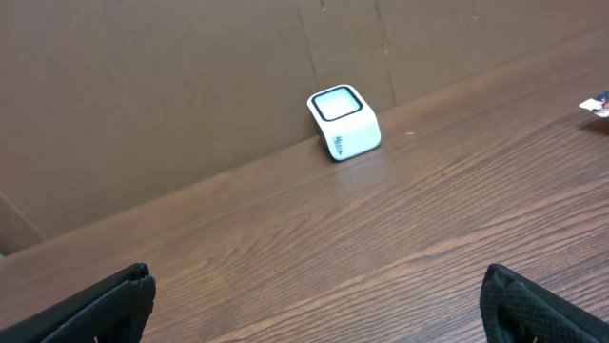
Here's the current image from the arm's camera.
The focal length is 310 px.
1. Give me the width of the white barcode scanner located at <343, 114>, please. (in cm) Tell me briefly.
Maybe 9.3 centimeters.
